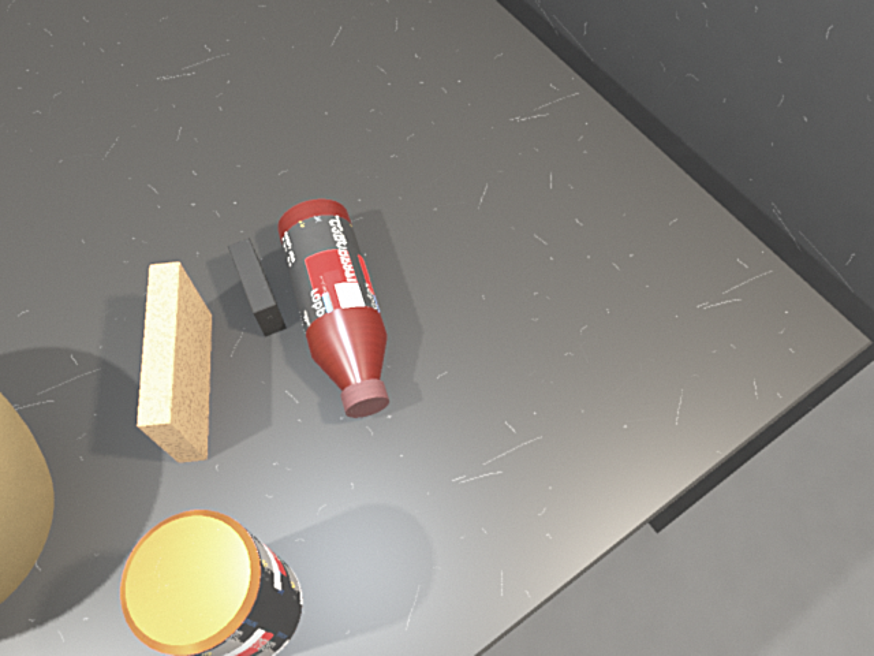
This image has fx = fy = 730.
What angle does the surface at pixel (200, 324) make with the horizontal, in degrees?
90 degrees
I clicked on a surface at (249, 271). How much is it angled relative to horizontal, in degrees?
0 degrees
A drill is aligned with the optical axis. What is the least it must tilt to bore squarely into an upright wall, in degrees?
63 degrees
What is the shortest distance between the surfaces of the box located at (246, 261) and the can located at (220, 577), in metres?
0.153 meters
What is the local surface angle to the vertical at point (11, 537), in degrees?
9 degrees
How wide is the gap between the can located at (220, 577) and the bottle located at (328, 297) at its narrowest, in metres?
0.096 meters
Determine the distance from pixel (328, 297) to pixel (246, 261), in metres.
0.075 meters
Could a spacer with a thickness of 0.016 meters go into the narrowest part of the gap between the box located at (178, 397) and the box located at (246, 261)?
yes
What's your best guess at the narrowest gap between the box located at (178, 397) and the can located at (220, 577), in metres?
0.069 meters
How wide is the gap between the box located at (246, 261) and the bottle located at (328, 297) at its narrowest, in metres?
0.013 meters
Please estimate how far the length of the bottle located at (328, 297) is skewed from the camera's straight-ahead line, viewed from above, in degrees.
16 degrees
